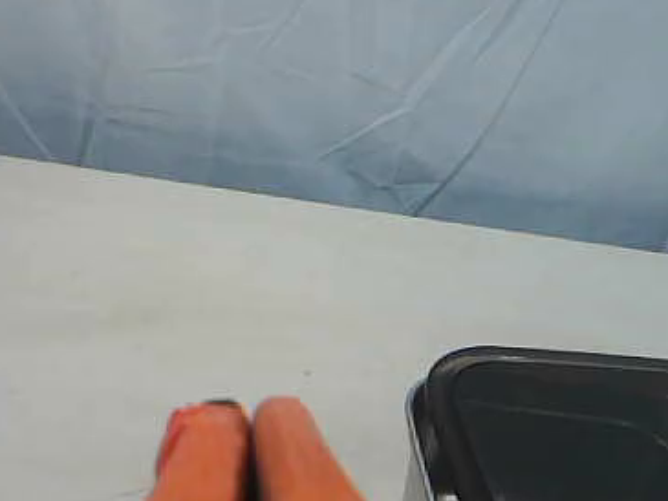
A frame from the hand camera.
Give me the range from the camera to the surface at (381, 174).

29.8 inches

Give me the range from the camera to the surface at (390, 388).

19.3 inches

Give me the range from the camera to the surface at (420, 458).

13.6 inches

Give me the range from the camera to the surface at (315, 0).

27.0 inches

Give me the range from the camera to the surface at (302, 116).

28.7 inches

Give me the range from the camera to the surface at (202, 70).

27.8 inches

